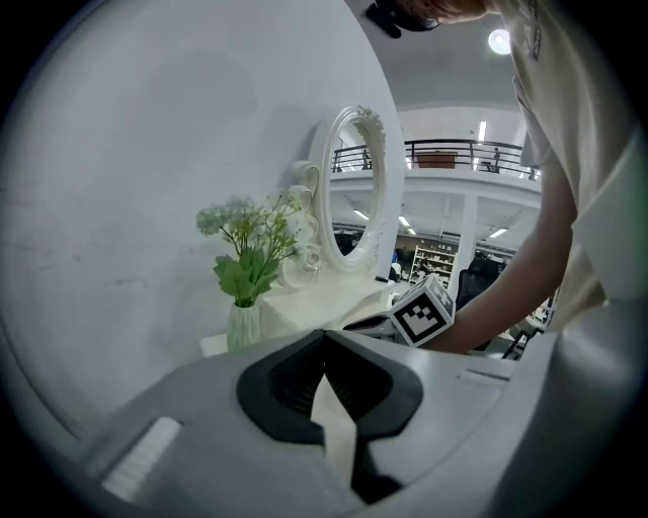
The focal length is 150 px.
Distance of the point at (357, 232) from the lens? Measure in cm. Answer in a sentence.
Its depth is about 75.9 cm.
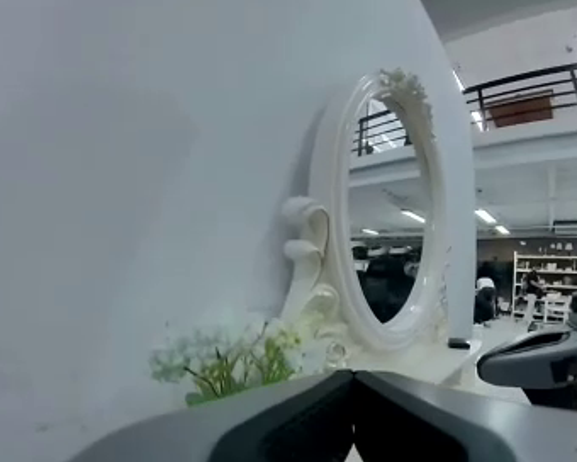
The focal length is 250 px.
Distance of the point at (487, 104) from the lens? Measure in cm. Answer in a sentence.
Its depth is about 298.9 cm.
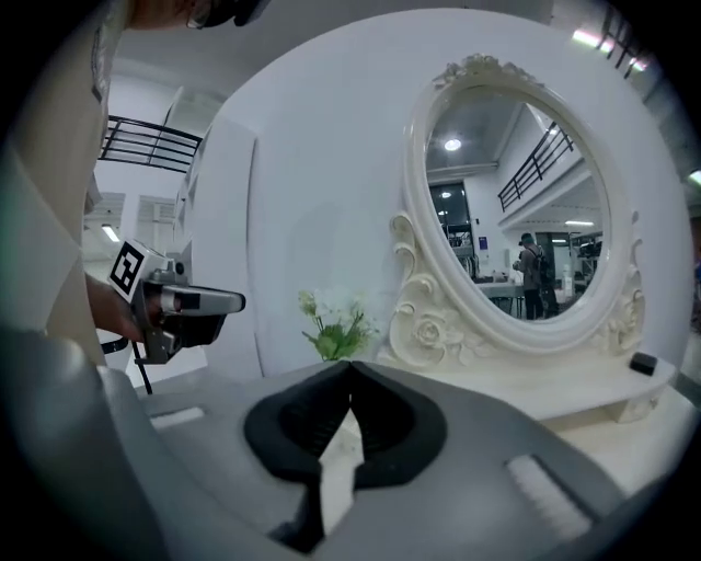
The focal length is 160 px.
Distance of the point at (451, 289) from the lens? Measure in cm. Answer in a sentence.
Its depth is about 27.7 cm.
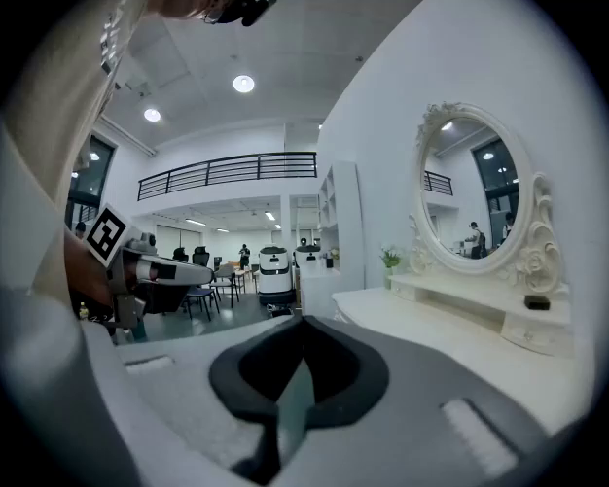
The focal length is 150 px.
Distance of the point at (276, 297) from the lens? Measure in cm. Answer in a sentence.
Its depth is about 262.9 cm.
